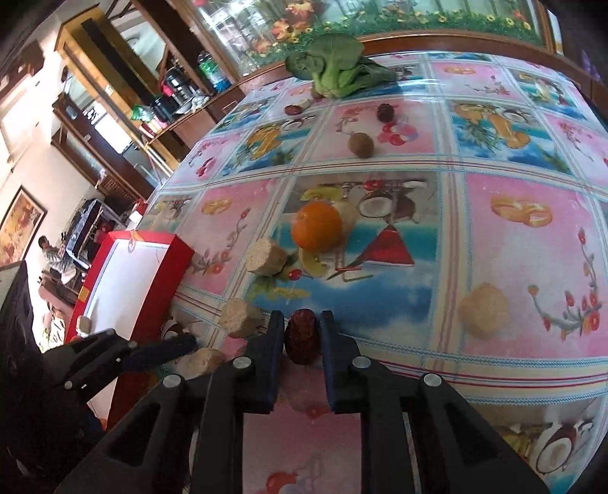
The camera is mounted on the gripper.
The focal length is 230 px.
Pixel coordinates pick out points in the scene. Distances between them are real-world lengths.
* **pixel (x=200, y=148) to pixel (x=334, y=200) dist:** 0.351 m
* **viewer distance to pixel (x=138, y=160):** 3.144 m
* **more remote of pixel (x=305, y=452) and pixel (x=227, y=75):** pixel (x=227, y=75)
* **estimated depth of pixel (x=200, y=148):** 0.387 m
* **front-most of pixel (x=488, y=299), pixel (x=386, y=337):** pixel (x=488, y=299)
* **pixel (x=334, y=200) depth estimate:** 0.171 m
